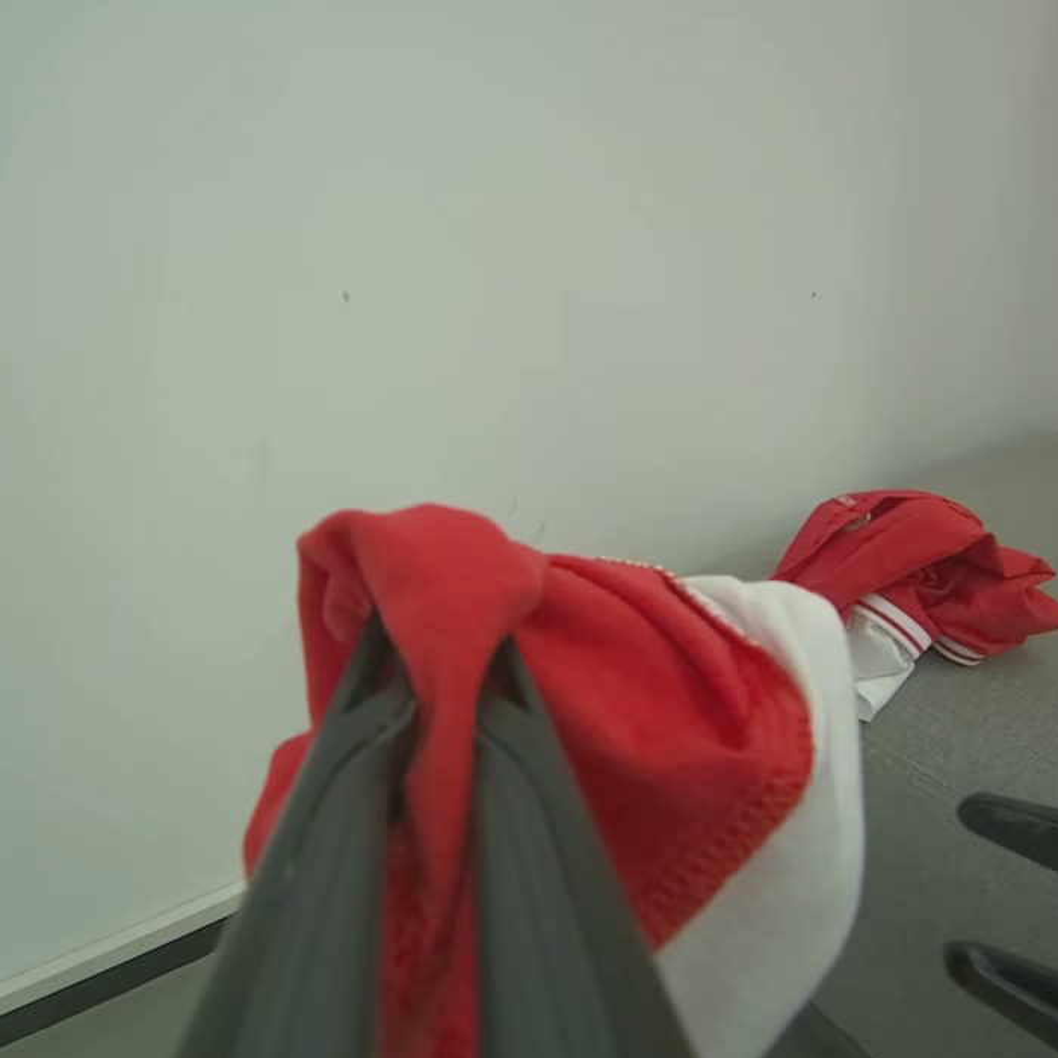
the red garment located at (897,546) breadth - 92 mm
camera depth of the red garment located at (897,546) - 484 mm
